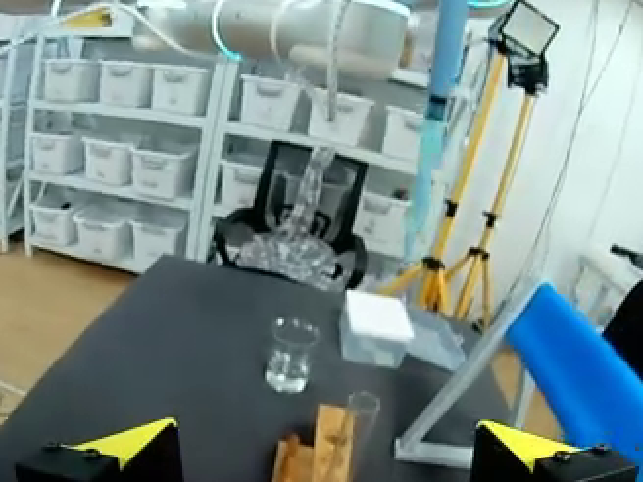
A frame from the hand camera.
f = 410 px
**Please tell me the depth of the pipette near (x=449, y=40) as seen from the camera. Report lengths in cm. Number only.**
13.8

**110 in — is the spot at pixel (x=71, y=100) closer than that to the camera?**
yes

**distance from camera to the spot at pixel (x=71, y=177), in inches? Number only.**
78.1

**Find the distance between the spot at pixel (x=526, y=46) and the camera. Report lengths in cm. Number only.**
154.1

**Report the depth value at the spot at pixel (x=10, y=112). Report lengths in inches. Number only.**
75.1

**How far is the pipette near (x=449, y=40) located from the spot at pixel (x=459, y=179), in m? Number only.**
1.806

